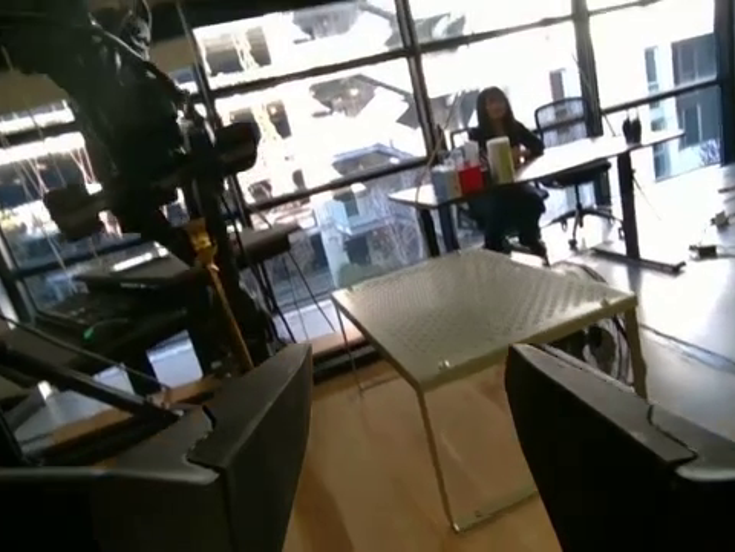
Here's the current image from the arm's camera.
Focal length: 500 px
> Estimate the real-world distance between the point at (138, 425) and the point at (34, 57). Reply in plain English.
Measured point to point, the point at (138, 425) and the point at (34, 57) are 57 cm apart.
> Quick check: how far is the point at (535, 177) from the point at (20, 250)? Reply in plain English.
The straight-line distance between the point at (535, 177) and the point at (20, 250) is 346 cm.
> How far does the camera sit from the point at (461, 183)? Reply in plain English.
In this image, the depth of the point at (461, 183) is roughly 252 cm.
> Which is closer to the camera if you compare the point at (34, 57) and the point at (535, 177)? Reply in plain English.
Between the point at (34, 57) and the point at (535, 177), the one closer to the camera is the point at (34, 57).
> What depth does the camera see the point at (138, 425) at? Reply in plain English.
In camera coordinates, the point at (138, 425) has a depth of 77 cm.
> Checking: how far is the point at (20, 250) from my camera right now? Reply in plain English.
The distance from the camera to the point at (20, 250) is 350 cm.
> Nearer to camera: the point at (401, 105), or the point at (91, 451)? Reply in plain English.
When the point at (401, 105) and the point at (91, 451) are compared by distance to the camera, the closer is the point at (91, 451).
